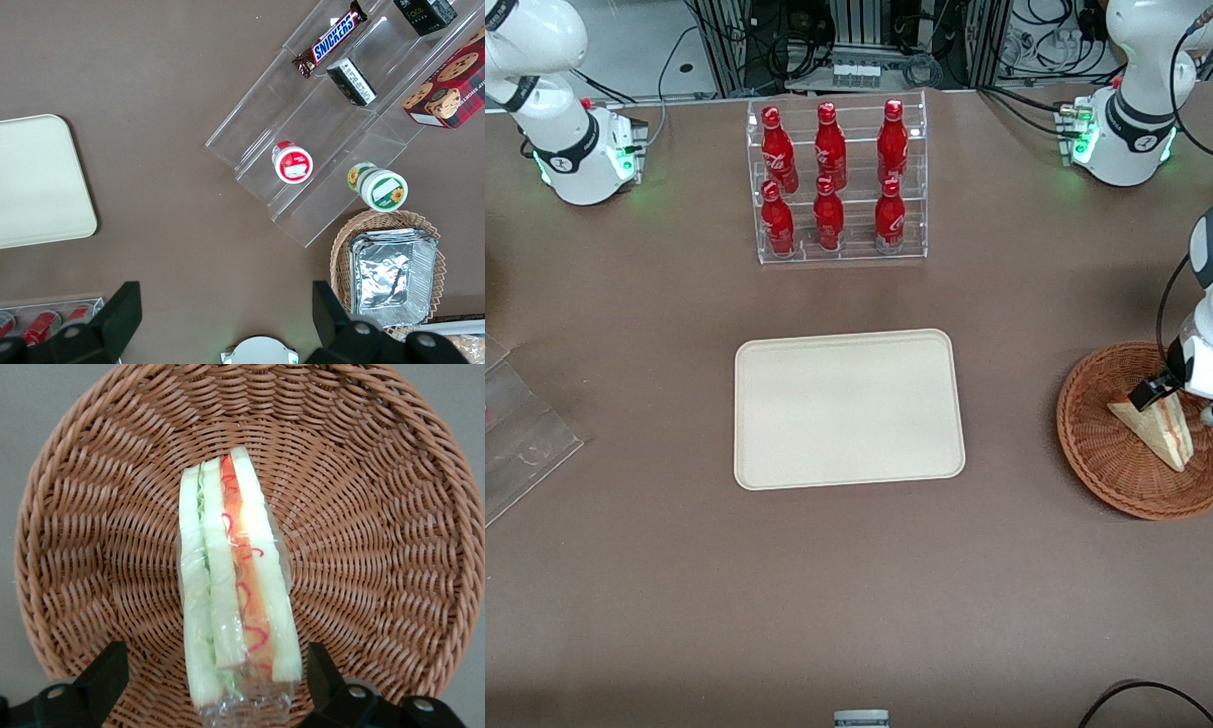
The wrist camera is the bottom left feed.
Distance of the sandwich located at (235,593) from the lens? 138 mm
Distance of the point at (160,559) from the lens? 234 mm
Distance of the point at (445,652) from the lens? 196 mm
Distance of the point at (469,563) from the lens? 190 mm
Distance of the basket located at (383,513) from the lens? 230 mm
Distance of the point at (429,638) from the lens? 205 mm
